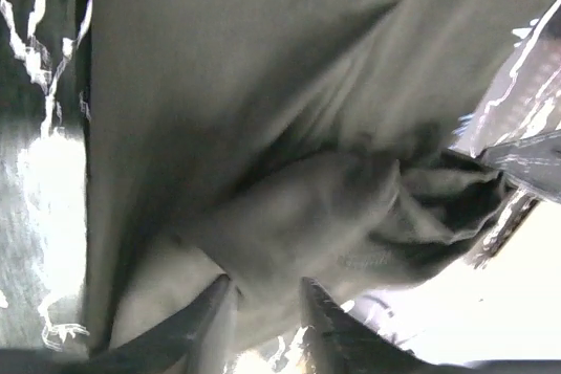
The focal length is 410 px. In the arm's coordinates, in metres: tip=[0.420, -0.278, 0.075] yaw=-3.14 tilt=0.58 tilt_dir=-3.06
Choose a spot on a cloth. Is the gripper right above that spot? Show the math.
Cloth: at (276, 113)
Going straight down, the gripper lands at: (199, 195)
Error right in the picture ~ 0.036 m
Error up in the picture ~ 0.032 m
Picture right, in the arm's axes = (cos(yaw), sin(yaw)) = (cos(-3.14), sin(-3.14)) = (-1.000, -0.002)
Picture up, in the arm's axes = (-sin(yaw), cos(yaw)) = (0.002, -1.000)
Move = error right * picture right + error up * picture up = 0.036 * (-1.000, -0.002) + 0.032 * (0.002, -1.000) = (-0.036, -0.032) m
New position = tip + move = (0.420, -0.278) + (-0.036, -0.032) = (0.384, -0.310) m
Distance to move = sqrt((-0.036)**2 + (-0.032)**2) = 0.048 m
Lined up (within 0.02 m)? 0.048 >= 0.02, so no
